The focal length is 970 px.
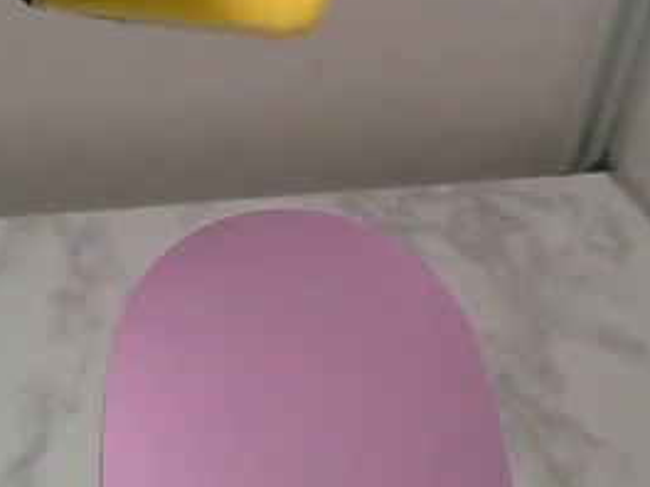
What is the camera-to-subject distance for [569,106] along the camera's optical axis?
2.950ft

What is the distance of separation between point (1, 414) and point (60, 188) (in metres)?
0.27

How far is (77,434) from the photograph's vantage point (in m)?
0.55

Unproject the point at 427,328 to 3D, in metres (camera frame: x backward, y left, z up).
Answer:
(-0.104, -0.011, -0.009)

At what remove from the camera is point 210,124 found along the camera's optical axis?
0.79 metres

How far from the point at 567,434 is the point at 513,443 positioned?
0.04 meters

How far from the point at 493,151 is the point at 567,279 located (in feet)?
0.68

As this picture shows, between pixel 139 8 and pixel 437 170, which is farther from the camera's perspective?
pixel 437 170

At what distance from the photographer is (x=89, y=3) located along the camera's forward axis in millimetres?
148

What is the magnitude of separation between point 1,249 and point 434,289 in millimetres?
620

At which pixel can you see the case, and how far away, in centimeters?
(304, 475), 9.2 centimeters

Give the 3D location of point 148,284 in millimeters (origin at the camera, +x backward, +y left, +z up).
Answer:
(-100, 18, -4)

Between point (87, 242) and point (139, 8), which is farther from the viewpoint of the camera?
point (87, 242)

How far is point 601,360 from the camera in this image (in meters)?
0.66

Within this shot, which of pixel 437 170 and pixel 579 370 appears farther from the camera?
pixel 437 170

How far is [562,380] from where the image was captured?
0.64 m

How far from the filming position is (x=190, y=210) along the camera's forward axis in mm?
748

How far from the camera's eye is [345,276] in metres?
0.10
